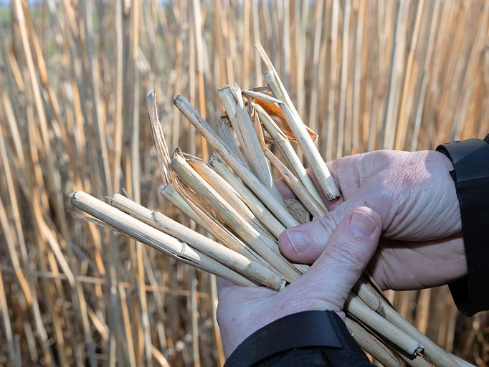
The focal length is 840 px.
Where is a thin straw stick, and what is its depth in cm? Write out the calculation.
Location: (153, 237)
Edges: (71, 196), (252, 284)
Span in pixels = sqrt((252 - 71)**2 + (284 - 196)**2) = 201 px
Actual span ~ 12.5 cm
Distance = focal length * actual span / span in pixels = 840 * 12.5 / 201 = 52.2 cm
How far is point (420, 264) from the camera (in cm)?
63.3
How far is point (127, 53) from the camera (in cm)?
71.9
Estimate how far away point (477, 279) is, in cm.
57.5
